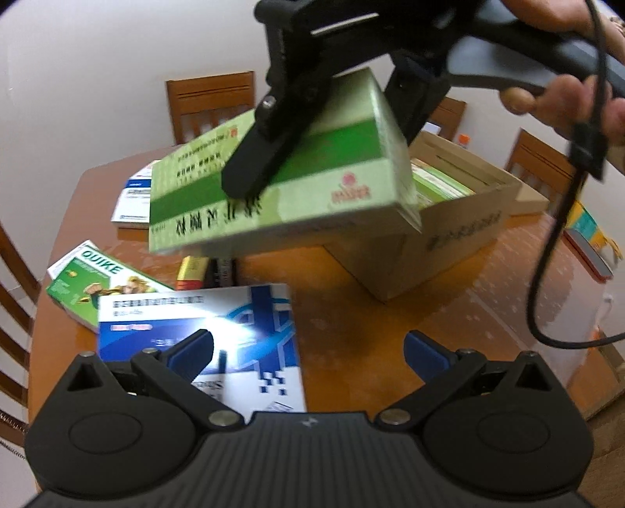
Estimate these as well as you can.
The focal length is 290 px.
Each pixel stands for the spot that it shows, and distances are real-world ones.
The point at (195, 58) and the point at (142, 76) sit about 0.230m from each other.
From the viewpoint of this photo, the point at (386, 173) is 0.091m away.
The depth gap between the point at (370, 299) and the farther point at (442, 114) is 0.985m.
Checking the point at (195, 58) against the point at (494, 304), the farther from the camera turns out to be the point at (195, 58).
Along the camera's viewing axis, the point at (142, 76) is 0.843m out.
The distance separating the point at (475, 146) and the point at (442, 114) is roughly 0.242m.
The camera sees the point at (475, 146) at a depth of 1.223m.
